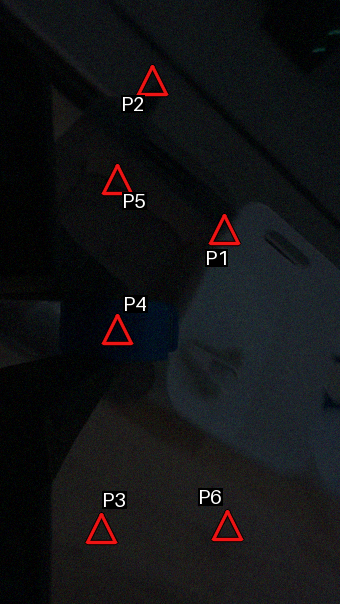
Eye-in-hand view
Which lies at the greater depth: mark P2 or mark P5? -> mark P2
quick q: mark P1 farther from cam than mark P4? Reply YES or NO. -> YES
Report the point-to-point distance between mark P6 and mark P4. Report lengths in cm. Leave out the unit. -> 28.2
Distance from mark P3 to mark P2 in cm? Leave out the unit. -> 177.8
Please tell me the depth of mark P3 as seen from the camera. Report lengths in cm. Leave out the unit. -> 23.3
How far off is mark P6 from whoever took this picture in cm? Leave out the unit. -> 27.9
